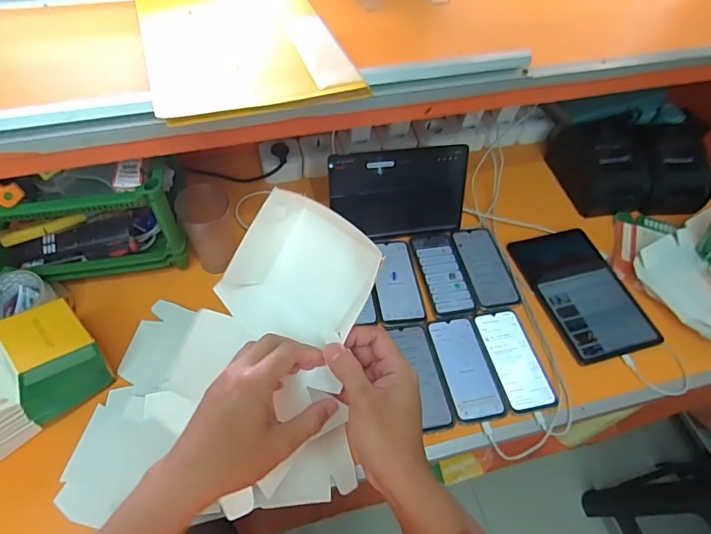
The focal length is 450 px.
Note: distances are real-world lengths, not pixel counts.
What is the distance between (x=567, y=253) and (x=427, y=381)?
0.390 m

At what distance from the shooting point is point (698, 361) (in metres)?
0.764

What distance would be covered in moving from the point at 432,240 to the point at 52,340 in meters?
0.625

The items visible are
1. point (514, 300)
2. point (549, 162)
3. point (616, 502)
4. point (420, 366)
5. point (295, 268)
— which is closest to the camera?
point (295, 268)

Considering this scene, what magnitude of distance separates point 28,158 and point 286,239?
0.339 metres

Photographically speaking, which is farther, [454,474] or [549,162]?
[454,474]

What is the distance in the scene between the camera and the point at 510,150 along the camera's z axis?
1.071m

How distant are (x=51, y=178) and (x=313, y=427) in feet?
1.729

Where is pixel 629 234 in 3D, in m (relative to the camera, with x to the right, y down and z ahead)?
(0.519, -0.061, 0.893)

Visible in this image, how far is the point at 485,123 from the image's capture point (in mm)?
983

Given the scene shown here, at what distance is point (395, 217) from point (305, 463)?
1.465 feet

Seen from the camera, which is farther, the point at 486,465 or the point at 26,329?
the point at 486,465

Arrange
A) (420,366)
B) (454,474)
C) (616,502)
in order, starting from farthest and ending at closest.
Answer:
1. (616,502)
2. (454,474)
3. (420,366)

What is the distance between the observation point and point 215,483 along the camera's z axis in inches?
12.45

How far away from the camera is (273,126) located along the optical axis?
1.893 feet

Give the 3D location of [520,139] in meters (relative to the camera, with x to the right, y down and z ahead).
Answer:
(0.365, -0.284, 1.032)

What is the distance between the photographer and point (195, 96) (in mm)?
494

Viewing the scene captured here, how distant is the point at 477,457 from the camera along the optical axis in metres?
1.119

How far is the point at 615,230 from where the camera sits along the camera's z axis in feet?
2.975

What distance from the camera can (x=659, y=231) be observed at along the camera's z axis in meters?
0.894

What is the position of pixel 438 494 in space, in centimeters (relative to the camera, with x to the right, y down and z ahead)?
(6.2, 17.2, 34.1)

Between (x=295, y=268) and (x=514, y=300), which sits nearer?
(x=295, y=268)

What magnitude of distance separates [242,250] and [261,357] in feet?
0.350
